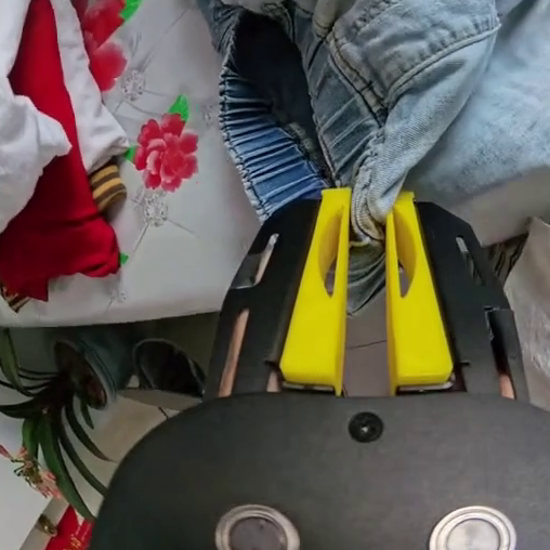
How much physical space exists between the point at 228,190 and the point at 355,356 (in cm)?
98.4

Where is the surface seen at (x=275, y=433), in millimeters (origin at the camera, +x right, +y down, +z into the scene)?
(-2, 31, 57)

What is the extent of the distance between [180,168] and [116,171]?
0.227 feet

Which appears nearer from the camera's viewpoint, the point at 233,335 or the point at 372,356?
the point at 233,335

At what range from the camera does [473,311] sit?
0.067 metres

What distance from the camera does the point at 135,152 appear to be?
0.266 meters

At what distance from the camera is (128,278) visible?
30.9 cm

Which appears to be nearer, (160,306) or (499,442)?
(499,442)

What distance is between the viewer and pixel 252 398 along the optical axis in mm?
63

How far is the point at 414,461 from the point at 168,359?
0.971 metres

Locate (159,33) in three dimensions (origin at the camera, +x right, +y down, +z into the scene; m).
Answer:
(-0.127, -0.208, 0.223)

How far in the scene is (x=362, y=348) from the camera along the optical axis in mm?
1084

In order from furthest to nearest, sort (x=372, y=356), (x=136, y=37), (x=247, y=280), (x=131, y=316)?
(x=372, y=356), (x=131, y=316), (x=136, y=37), (x=247, y=280)

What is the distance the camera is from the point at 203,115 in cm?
24.0

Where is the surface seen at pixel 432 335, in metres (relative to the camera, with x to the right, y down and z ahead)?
(0.036, 0.016, 0.067)

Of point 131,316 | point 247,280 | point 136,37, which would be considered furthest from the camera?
point 131,316

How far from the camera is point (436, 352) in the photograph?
65mm

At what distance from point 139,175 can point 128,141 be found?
0.035 meters

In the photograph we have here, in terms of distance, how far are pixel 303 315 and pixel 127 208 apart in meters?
0.262

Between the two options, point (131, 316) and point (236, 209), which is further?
point (131, 316)

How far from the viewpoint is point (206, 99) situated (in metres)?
0.235

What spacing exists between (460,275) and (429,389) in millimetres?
33

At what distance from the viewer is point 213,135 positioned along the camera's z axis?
0.796 feet
